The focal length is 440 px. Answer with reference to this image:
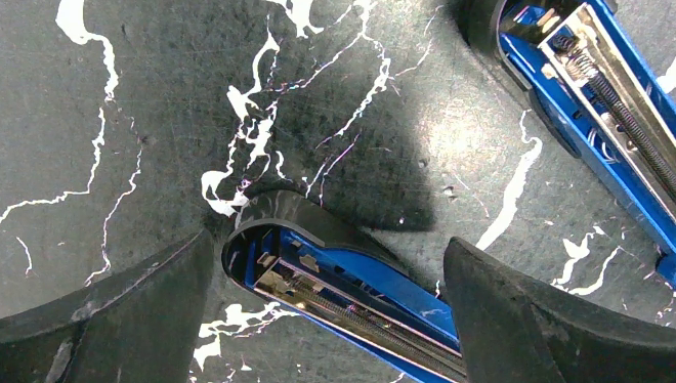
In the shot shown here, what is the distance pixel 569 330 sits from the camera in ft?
0.232

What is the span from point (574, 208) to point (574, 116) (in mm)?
54

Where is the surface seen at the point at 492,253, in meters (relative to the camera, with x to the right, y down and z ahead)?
(0.058, 0.023, 0.168)

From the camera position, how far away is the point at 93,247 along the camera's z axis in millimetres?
150

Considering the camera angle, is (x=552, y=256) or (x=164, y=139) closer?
(x=164, y=139)

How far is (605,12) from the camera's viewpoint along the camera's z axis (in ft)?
0.329

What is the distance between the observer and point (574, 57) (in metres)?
0.104

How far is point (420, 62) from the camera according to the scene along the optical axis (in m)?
0.129

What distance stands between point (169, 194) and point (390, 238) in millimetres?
77

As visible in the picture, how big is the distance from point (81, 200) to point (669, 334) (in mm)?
153

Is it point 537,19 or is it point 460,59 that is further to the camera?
point 460,59

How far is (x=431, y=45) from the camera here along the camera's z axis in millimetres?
127

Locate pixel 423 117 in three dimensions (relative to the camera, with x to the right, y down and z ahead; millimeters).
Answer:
(26, -23, 137)

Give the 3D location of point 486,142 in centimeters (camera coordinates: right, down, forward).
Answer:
(4.8, -1.6, 14.4)

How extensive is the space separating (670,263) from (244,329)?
0.168 meters

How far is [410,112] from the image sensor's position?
13.6 centimetres

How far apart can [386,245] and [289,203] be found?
0.043 m

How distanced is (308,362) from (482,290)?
0.104 metres

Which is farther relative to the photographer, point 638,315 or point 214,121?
point 638,315

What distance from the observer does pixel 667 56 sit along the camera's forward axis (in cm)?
13.5

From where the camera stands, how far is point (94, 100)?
0.125m

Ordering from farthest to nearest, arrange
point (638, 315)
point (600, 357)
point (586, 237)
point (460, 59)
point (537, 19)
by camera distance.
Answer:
point (638, 315) → point (586, 237) → point (460, 59) → point (537, 19) → point (600, 357)

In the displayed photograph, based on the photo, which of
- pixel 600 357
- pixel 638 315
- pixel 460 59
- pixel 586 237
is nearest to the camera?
pixel 600 357
